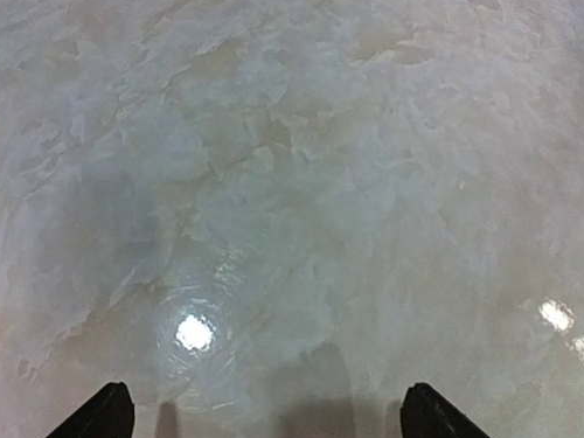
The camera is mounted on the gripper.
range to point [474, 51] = 8.2 in
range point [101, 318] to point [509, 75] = 9.7 in
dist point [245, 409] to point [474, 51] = 8.8 in
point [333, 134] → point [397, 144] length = 1.2 in
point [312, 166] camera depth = 6.5 in
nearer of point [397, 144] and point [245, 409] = point [245, 409]
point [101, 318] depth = 5.2 in
